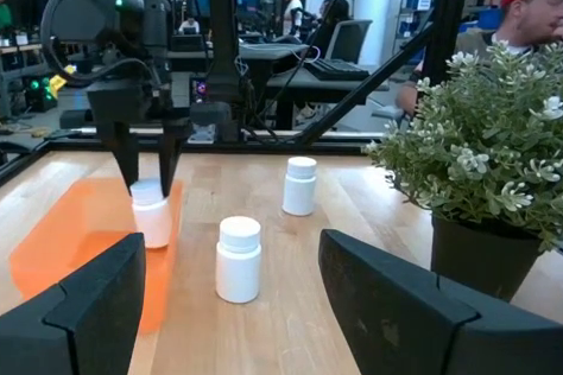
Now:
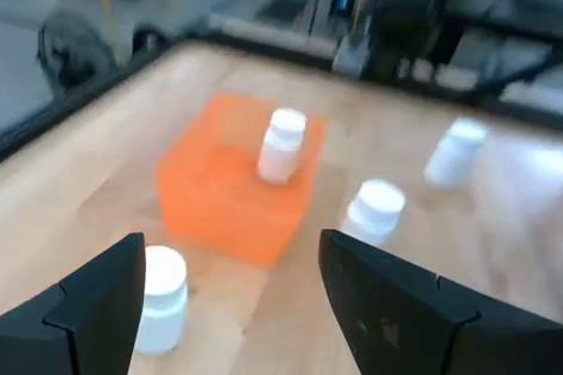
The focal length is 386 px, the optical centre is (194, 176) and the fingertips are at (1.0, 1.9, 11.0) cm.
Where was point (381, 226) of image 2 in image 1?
[246, 249]
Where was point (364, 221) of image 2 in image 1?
[231, 250]
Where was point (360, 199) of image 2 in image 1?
[222, 233]
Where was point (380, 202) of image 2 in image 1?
[238, 228]
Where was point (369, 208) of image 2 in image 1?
[231, 236]
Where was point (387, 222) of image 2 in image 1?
[251, 246]
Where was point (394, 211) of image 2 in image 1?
[252, 233]
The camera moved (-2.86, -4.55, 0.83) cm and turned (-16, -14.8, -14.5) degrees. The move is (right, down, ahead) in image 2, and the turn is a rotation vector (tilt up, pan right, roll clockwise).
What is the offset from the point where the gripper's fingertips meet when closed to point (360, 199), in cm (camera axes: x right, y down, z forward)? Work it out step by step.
In image 1: (222, 233)
Lens distortion: small
Without the rotation = (222, 233) rotated by (16, 14.8, 14.5) degrees = (323, 144)
Shift in y = 144 - 199 = -55 px
Pixels from centre = 144 - 176 = -32 px
Depth = (focal length × move down - pixels from centre × move ahead) / shift = (386 × (-4.55) - (-32) × 0.83) / (-55) = (-1756.3 - (-26.56)) / (-55) = -1729.74 / (-55) = 31.4 cm
Right of the camera = (x - centre x) × depth / focal length = (360 - 194) × 31.4 / 386 = 13.5 cm
Down from the camera = (y - centre y) × depth / focal length = (199 - 176) × 31.4 / 386 = 1.9 cm
From the fingertips = (right, down, depth) - fingertips = (13.5, 1.9, 31.4) - (1.0, 1.9, 11.0) = (12.5, 0.0, 20.4) cm
Between the fingers? no
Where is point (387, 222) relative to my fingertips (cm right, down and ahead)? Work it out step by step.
In image 1: (251, 246)
Lens distortion: small
Without the rotation = (251, 246) rotated by (16, 14.8, 14.5) degrees = (350, 165)
Shift in y = 165 - 222 = -57 px
Pixels from centre = 165 - 176 = -11 px
Depth = (focal length × move down - pixels from centre × move ahead) / shift = (386 × (-4.55) - (-11) × 0.83) / (-57) = (-1756.3 - (-9.13)) / (-57) = -1747.17 / (-57) = 30.7 cm
Right of the camera ≈ 15.5 cm
Down from the camera ≈ 3.7 cm
From the fingertips = (right, down, depth) - fingertips = (15.5, 3.7, 30.7) - (1.0, 1.9, 11.0) = (14.5, 1.8, 19.7) cm
Between the fingers? no
